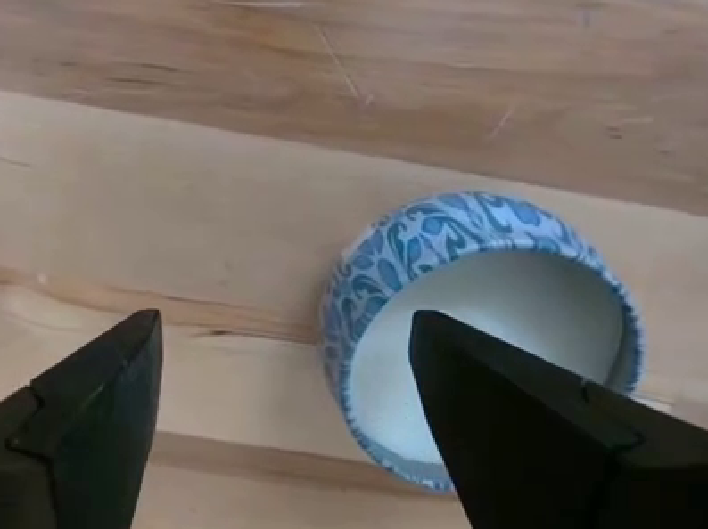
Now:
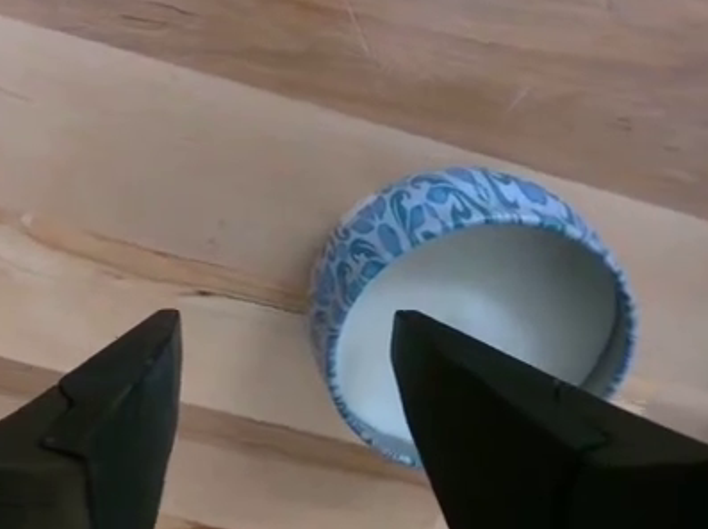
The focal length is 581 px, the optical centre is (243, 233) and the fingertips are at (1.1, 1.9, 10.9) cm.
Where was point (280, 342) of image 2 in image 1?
[296, 374]
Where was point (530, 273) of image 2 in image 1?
[531, 294]
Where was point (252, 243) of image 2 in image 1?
[259, 281]
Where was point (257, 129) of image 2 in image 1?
[253, 173]
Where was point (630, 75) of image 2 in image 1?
[614, 86]
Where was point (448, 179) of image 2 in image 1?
[441, 207]
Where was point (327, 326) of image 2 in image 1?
[338, 361]
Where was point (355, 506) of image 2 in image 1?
[385, 527]
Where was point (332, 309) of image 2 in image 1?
[341, 345]
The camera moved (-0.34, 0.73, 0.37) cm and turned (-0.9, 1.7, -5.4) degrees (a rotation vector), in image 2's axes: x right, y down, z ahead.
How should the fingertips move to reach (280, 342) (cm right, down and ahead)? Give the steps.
Same point in image 1: (296, 374)
Lens distortion: small
With the camera's turn undone = (296, 374) rotated by (0.9, -1.7, 5.4) degrees = (266, 368)
Disparity in y = 368 - 342 = 26 px
Pixels from centre = 368 - 233 = 135 px
Depth = (focal length · move down - pixels from centre · move ahead) / disparity = (581 · 0.73 - 135 · 0.37) / 26 = (424.13 - 49.95) / 26 = 374.18 / 26 = 14.4 cm
Right of the camera = (x - centre x) · depth / focal length = (280 - 243) · 14.4 / 581 = 0.9 cm
Down from the camera = (y - centre y) · depth / focal length = (342 - 233) · 14.4 / 581 = 2.7 cm
Offset = (right, down, depth) - fingertips = (0.9, 2.7, 14.4) - (1.1, 1.9, 10.9) = (-0.2, 0.8, 3.5) cm
Would closing now pinch that exact spot? no
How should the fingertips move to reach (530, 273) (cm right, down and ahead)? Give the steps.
Same point in image 1: (531, 294)
Lens distortion: small
With the camera's turn undone = (531, 294) rotated by (0.9, -1.7, 5.4) degrees = (503, 310)
Disparity in y = 310 - 273 = 37 px
Pixels from centre = 310 - 233 = 77 px
Depth = (focal length · move down - pixels from centre · move ahead) / disparity = (581 · 0.73 - 77 · 0.37) / 37 = (424.13 - 28.49) / 37 = 395.64 / 37 = 10.7 cm
Right of the camera = (x - centre x) · depth / focal length = (530 - 243) · 10.7 / 581 = 5.3 cm
Down from the camera = (y - centre y) · depth / focal length = (273 - 233) · 10.7 / 581 = 0.7 cm
Offset = (right, down, depth) - fingertips = (5.3, 0.7, 10.7) - (1.1, 1.9, 10.9) = (4.2, -1.2, -0.2) cm
Would closing now pinch that exact spot? maybe
